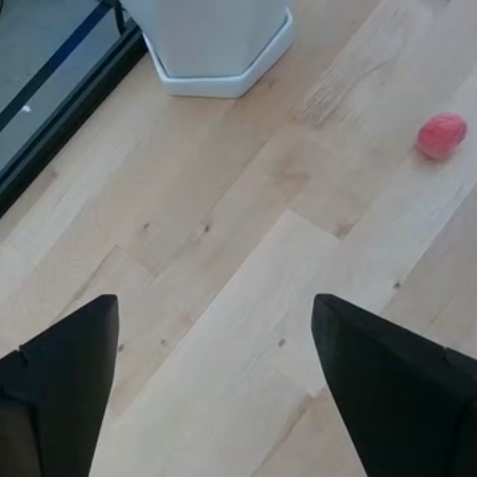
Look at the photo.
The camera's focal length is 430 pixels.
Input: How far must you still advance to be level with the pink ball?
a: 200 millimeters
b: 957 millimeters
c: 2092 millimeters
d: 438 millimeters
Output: a
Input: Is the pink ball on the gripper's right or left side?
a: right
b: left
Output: a
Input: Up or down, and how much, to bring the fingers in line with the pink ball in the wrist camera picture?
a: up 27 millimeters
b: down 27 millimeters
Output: a
